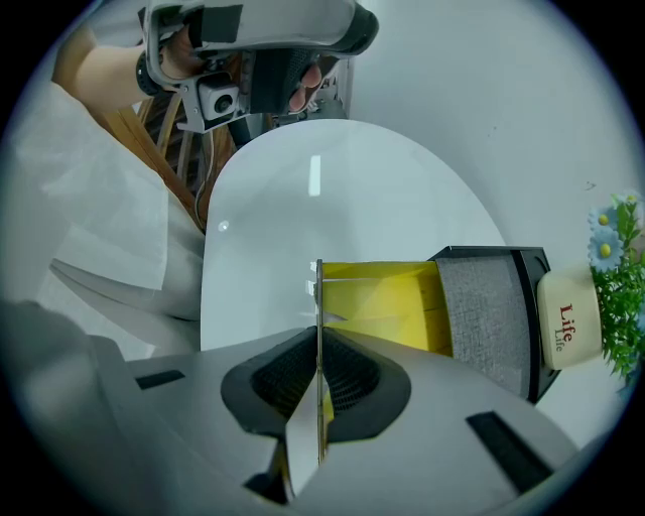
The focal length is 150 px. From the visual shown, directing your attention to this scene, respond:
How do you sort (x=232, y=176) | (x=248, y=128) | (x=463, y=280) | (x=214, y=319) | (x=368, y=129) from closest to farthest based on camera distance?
(x=463, y=280), (x=214, y=319), (x=232, y=176), (x=368, y=129), (x=248, y=128)

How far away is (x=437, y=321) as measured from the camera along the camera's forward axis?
5.58 inches

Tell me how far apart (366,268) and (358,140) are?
344mm

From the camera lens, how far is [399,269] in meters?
0.145

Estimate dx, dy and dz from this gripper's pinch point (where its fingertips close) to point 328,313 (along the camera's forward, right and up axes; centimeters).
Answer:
(4.1, 1.3, -0.5)

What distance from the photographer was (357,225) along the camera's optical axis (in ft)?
0.720

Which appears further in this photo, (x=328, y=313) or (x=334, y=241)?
(x=334, y=241)

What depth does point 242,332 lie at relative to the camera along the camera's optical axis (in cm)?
16.2

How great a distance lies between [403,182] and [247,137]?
1.835 m

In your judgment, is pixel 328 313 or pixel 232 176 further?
pixel 232 176

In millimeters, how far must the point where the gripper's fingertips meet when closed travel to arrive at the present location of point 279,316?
80

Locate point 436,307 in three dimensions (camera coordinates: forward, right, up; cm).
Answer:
(14.6, 13.1, -5.9)

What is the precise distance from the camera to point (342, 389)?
0.082 meters

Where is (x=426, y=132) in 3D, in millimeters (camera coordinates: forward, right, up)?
(430, 411, 490)

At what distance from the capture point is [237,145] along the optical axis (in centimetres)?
132.5

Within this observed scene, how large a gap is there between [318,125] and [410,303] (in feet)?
1.538

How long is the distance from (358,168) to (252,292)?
284 millimetres

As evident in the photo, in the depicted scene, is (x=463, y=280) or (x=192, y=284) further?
(x=192, y=284)

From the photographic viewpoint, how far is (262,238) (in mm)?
211

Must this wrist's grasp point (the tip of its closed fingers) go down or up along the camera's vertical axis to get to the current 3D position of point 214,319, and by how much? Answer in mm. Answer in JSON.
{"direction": "down", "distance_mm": 29}

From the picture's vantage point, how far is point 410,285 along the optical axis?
0.503 ft

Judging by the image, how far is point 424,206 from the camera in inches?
9.31

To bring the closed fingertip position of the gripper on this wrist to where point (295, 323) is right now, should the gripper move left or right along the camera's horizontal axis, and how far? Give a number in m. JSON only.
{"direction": "left", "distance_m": 0.024}

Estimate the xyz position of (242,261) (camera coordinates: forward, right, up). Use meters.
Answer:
(0.197, -0.111, -0.007)

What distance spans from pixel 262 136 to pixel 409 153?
0.378 meters

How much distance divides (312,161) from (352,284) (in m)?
0.257

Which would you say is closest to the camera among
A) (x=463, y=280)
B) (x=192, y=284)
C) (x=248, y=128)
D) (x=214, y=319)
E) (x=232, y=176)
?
(x=463, y=280)
